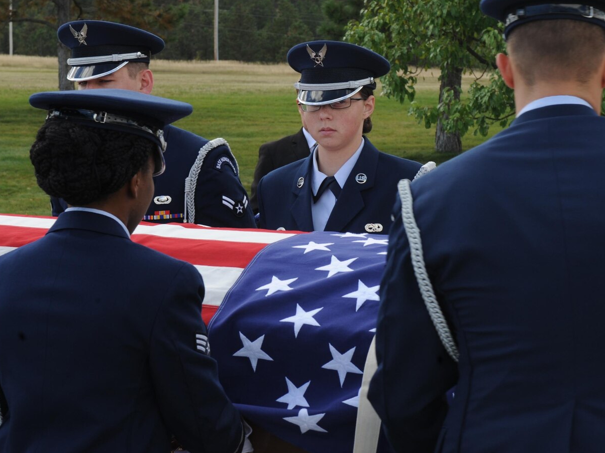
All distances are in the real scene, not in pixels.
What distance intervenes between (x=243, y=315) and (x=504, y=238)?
39.4 inches

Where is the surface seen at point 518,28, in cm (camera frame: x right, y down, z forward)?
(44, -40, 194)

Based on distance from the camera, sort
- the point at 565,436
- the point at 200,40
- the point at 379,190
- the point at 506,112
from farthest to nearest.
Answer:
the point at 200,40 → the point at 506,112 → the point at 379,190 → the point at 565,436

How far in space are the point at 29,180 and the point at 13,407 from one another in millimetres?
15593

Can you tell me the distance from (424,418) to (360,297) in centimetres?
59

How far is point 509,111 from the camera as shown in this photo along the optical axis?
36.8 ft

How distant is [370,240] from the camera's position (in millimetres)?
2994

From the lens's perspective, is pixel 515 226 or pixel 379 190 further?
pixel 379 190

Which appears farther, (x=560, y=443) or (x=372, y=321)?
(x=372, y=321)

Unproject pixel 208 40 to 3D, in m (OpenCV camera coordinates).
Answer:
(-7.40, -14.67, 75.68)

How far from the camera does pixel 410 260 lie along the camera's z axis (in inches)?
74.4

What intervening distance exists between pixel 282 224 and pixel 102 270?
2143 millimetres

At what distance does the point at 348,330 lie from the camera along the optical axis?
2456 millimetres

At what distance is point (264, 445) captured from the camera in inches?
103

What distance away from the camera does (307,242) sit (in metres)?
2.99

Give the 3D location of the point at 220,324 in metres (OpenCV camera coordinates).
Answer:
(-0.22, 0.27, 2.62)

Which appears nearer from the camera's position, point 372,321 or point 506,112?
point 372,321

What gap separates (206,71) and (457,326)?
53.0 meters

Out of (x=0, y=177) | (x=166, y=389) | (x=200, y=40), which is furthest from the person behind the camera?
(x=200, y=40)

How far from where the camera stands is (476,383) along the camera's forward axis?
1.87 m

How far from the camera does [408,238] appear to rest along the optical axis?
6.16ft

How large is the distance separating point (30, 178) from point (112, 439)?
1600 cm

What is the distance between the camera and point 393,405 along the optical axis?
1.98 metres
